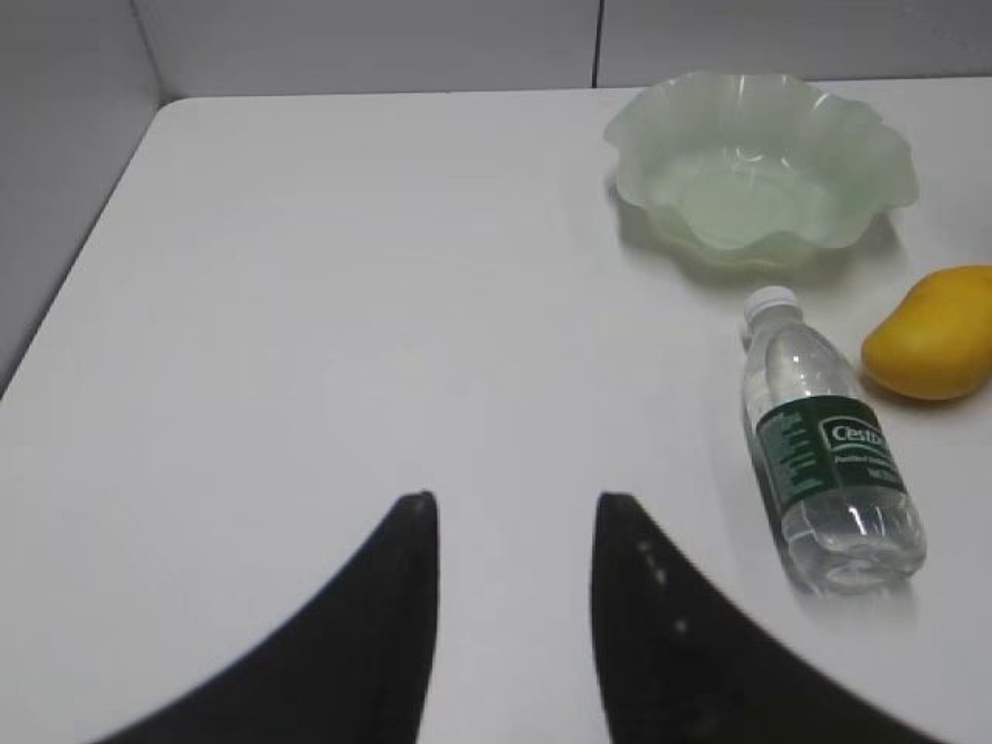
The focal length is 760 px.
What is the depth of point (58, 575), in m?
0.379
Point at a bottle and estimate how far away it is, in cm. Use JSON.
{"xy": [853, 530], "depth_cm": 33.7}
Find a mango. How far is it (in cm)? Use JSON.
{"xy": [927, 352], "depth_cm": 41.7}
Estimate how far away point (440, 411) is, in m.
0.444
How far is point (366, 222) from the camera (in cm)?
56.6
